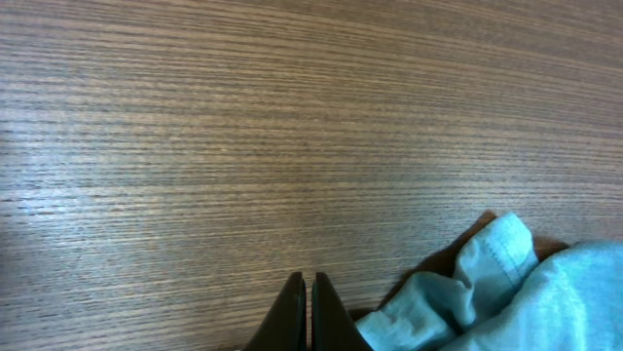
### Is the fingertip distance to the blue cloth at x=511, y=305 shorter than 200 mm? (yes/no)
Yes

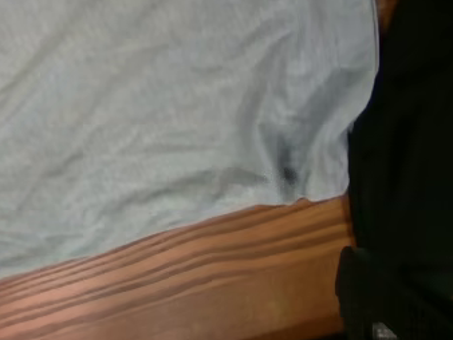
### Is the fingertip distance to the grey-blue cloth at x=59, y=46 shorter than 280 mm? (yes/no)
Yes

